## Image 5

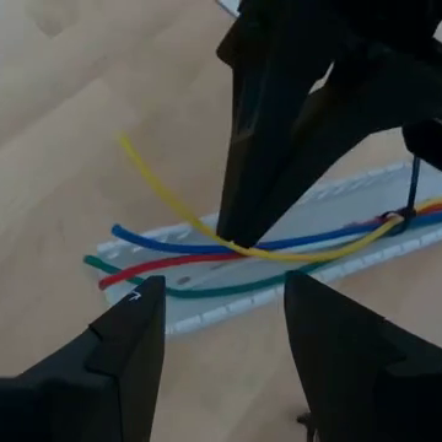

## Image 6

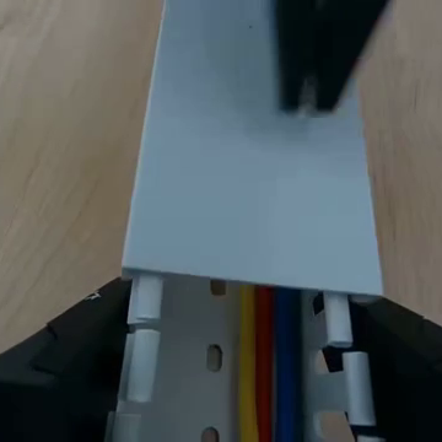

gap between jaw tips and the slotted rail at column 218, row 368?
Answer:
About 2.4 centimetres straight-line.
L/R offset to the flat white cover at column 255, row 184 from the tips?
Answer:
Roughly 0.5 centimetres to the right for the flat white cover at column 255, row 184.
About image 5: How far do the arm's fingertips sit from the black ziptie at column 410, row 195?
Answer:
About 25.3 centimetres straight-line.
